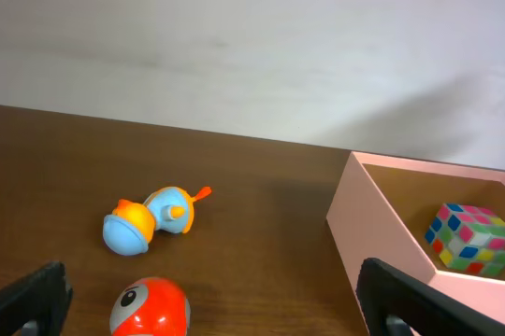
If the blue-and-orange toy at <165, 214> rolls and bumps the colour cube at <470, 237>, does the colour cube at <470, 237> get pushed left or right as the camera sees it?
=> Right.
Reading the image from right to left, which do you come to first, the colour cube at <470, 237> or the blue-and-orange toy?
=> The colour cube.
